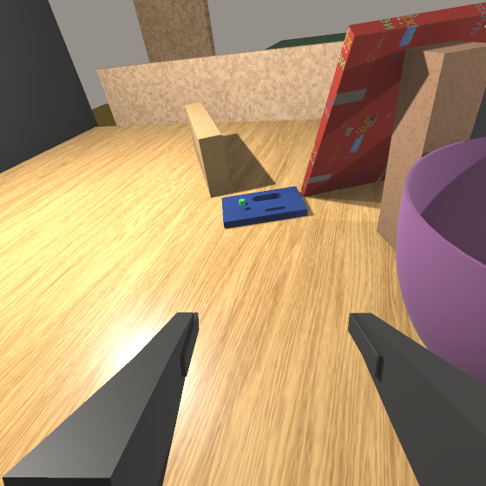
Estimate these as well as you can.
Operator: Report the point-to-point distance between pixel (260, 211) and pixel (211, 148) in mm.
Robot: 118 mm
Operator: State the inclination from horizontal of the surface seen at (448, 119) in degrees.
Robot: 90°
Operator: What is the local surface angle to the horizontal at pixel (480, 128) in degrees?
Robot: 90°
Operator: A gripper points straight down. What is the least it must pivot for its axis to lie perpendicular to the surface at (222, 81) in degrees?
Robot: 90°
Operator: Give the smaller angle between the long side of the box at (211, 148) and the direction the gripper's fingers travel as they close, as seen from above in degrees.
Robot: 76°
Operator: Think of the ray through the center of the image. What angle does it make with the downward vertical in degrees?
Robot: 53°
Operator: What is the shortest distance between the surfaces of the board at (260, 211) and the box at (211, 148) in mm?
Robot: 26 mm
